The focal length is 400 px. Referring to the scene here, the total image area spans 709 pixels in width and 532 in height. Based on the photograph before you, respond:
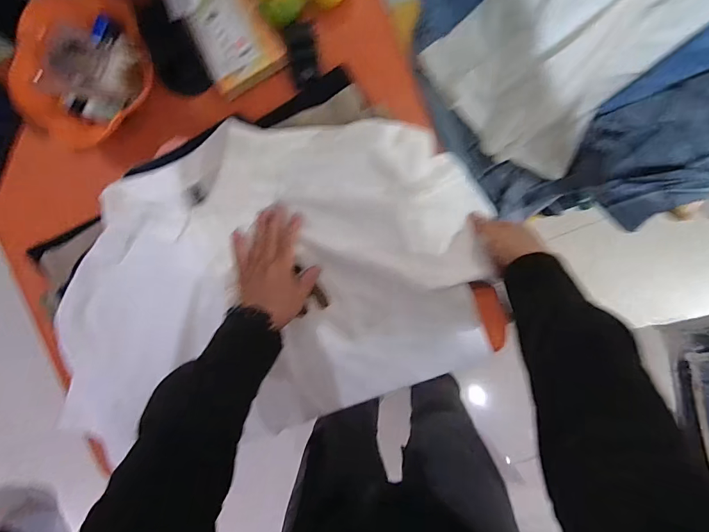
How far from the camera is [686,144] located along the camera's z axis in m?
0.494

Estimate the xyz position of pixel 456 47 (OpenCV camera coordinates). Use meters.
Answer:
(0.168, -0.363, 0.678)

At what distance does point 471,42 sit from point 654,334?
1005 mm

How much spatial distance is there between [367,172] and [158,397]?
344 millimetres

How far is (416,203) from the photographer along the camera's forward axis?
0.492 metres

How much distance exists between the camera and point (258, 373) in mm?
444

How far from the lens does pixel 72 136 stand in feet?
1.863

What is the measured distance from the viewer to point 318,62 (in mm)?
524

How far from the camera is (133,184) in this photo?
0.478 metres

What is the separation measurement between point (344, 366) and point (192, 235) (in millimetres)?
267

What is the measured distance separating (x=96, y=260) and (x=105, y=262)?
14mm

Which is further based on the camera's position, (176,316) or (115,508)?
(176,316)

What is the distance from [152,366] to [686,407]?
4.430 feet

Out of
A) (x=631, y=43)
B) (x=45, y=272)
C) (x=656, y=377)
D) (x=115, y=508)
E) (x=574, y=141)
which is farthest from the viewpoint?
(x=656, y=377)

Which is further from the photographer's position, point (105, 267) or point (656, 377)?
point (656, 377)

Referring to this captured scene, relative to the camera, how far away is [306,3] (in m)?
0.509

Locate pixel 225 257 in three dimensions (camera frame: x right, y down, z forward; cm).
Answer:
(-17.0, -1.1, 50.6)

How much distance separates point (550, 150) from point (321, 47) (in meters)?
0.402

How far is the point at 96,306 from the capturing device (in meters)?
0.532

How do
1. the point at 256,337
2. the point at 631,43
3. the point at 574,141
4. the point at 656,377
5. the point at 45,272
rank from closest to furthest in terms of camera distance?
the point at 256,337 → the point at 631,43 → the point at 45,272 → the point at 574,141 → the point at 656,377

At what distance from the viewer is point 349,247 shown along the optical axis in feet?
1.674

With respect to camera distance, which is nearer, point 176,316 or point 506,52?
point 176,316

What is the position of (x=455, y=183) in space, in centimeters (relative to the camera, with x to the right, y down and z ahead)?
(12.7, -10.5, 52.3)
